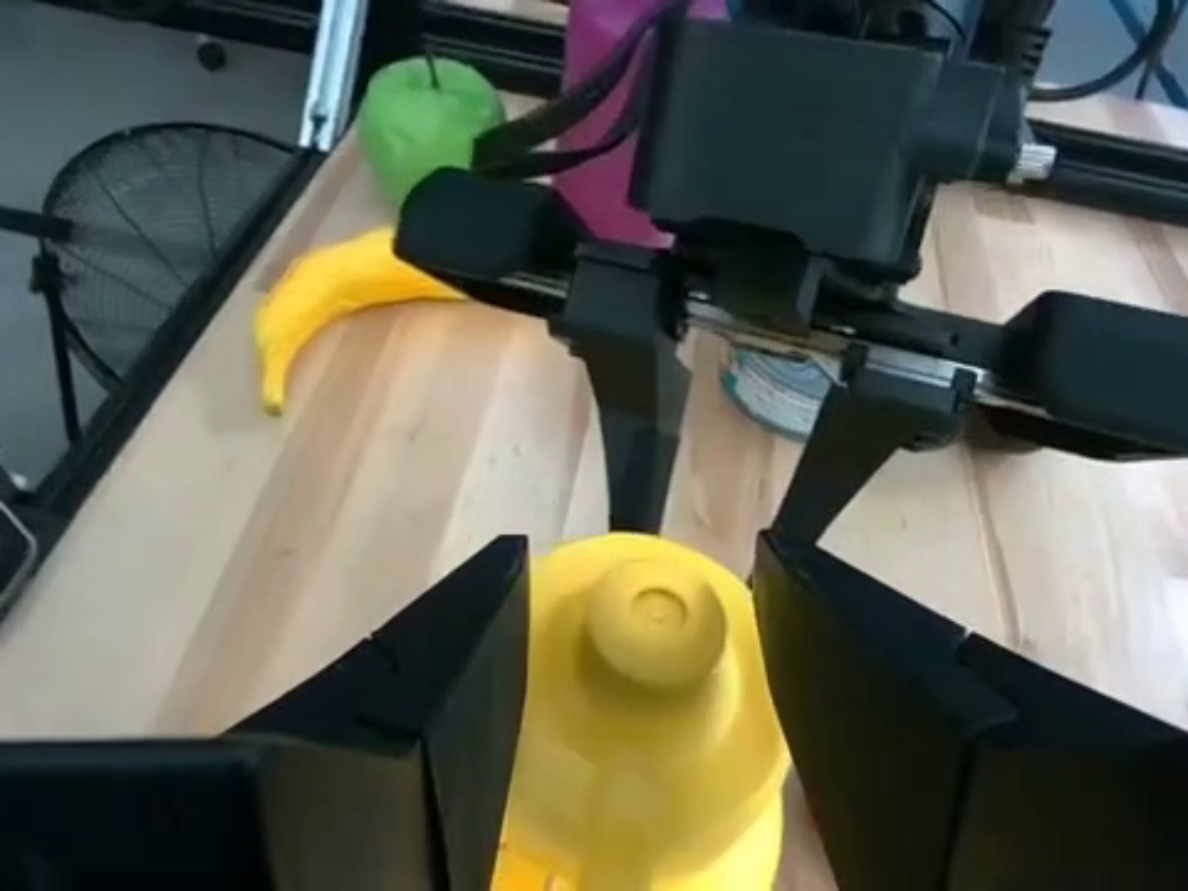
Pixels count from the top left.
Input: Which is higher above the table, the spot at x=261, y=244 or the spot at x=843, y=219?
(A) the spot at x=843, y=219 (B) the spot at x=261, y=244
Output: A
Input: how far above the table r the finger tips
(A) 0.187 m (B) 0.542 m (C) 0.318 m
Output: A
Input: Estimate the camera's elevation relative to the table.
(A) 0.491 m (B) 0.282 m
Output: B
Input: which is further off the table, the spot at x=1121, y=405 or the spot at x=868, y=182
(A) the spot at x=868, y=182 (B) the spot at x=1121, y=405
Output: A
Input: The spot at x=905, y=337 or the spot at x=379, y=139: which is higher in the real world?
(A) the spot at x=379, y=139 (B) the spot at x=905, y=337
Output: B
